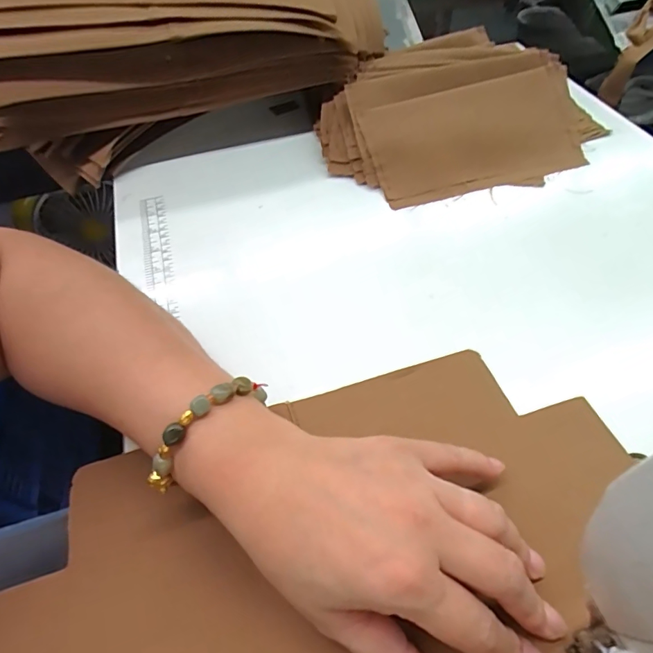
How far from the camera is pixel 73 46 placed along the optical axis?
14.66 inches

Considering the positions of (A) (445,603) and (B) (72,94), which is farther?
(B) (72,94)

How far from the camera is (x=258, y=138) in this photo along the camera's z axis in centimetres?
46.6

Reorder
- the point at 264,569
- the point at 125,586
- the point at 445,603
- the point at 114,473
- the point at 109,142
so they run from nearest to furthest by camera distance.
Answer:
the point at 445,603, the point at 264,569, the point at 125,586, the point at 114,473, the point at 109,142

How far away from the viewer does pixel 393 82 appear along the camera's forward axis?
1.399 ft

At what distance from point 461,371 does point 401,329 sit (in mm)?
192

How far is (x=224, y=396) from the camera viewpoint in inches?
8.87

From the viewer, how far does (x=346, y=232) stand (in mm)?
418

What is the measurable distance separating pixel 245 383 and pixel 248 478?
0.183 feet

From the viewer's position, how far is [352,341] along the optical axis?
0.496m

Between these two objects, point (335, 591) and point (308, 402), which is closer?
point (335, 591)

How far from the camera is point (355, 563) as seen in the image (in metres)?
0.176

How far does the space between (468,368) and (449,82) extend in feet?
0.972

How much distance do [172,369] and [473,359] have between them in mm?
193

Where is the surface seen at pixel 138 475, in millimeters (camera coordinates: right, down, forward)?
(-111, 89, 259)

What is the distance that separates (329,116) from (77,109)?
0.234m

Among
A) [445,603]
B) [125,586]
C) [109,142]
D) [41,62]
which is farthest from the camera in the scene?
[109,142]

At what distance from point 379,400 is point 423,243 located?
19.8 centimetres

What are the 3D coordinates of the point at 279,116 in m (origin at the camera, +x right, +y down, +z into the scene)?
(-0.052, -0.234, 0.486)

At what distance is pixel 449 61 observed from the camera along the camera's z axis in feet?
1.413

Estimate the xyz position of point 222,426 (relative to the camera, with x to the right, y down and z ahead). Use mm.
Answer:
(-51, 49, 215)

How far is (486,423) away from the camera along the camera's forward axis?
27.7 cm

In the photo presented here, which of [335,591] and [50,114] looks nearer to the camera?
[335,591]
